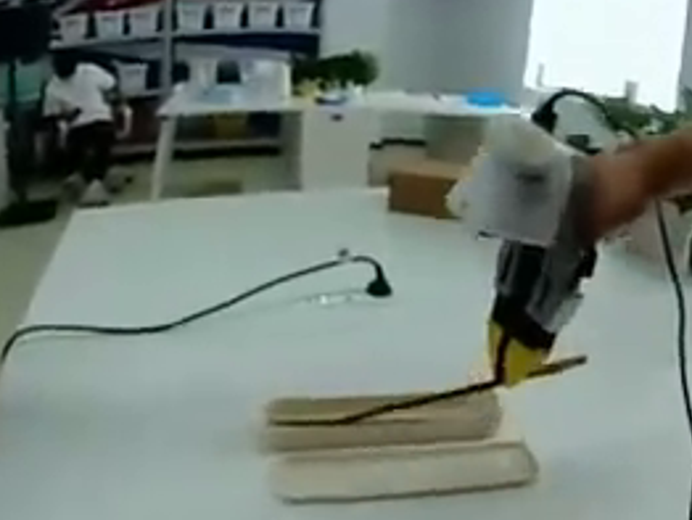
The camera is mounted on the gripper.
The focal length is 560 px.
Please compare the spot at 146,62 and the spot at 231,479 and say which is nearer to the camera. the spot at 231,479
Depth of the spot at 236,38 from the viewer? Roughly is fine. 5.5 m
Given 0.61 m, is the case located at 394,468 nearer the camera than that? yep
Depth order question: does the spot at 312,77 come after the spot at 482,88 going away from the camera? nope
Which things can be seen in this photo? Two long tan trays, a black cable with a plug, a gripper-like device, a brown box, plants, shelves with white bins
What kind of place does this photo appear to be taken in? An indoor room like a workshop or lab
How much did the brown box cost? Can't tell from the photo
